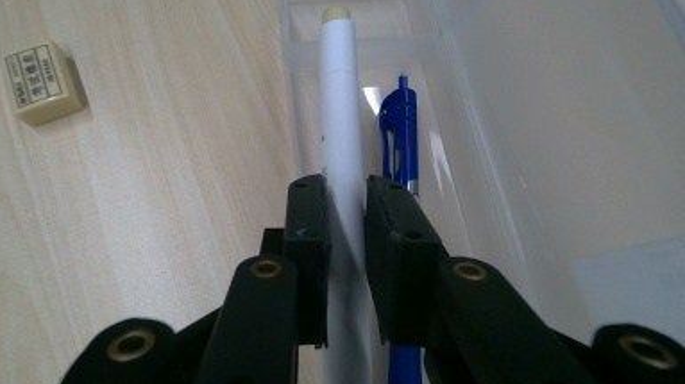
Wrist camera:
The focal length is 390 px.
Checking: how far is the blue pen located at (x=399, y=104) from my camera right now? 16.9 centimeters.
Find the depth of the small beige eraser located at (x=42, y=81). 16.2 centimeters.
Report the longest visible dimension of the small beige eraser located at (x=42, y=81). 3.3 centimeters.
